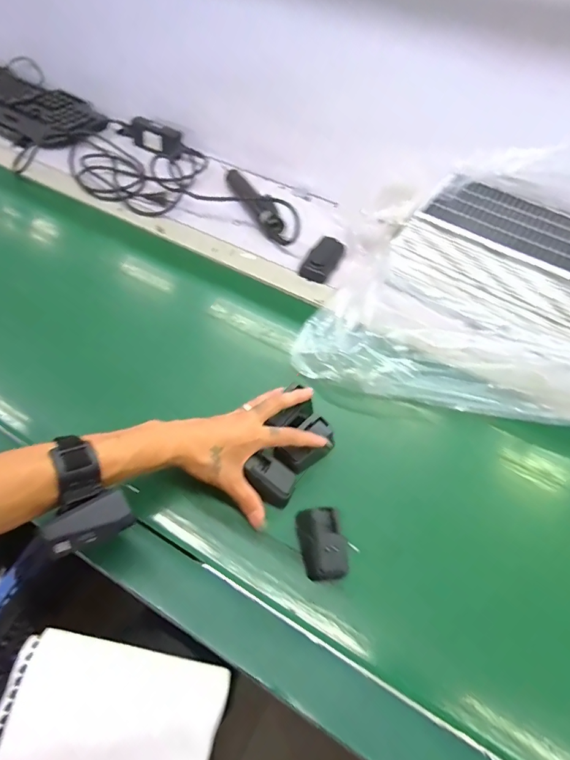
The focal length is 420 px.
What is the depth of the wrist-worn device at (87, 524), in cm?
34.1
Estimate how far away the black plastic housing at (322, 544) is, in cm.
40.8
